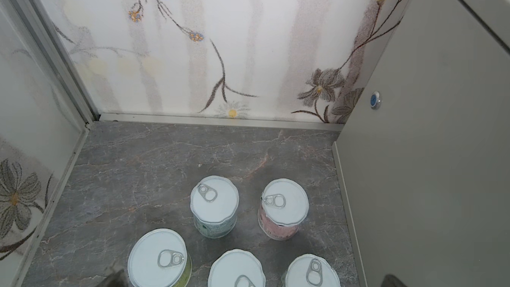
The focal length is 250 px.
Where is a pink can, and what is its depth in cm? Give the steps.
Pixel: (284, 199)
Endpoints: (268, 235), (295, 182)
Size in pixels = √((295 − 268)² + (235 − 182)²) = 59 px
Actual size ≈ 9.1 cm
Depth = focal length × actual size ÷ size in pixels = 250 × 9.1 ÷ 59 = 38.6 cm
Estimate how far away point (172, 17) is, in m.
0.426
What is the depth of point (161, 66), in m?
0.494
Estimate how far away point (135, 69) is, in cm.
49.5
